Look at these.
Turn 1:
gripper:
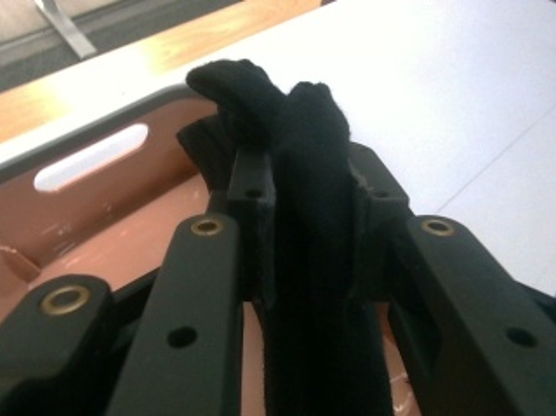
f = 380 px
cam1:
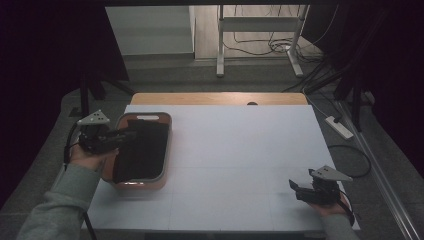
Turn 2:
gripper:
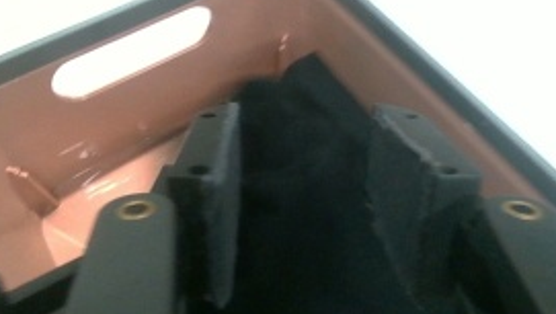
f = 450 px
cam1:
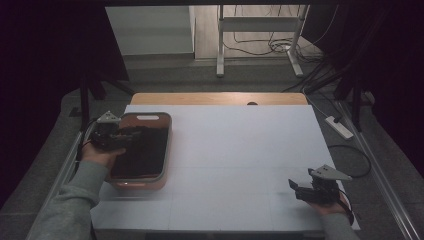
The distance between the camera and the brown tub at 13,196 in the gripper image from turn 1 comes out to 235 millimeters.
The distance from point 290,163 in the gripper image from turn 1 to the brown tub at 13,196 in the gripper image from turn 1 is 218 millimeters.
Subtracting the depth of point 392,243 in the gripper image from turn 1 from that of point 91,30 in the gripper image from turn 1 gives 1481 millimeters.
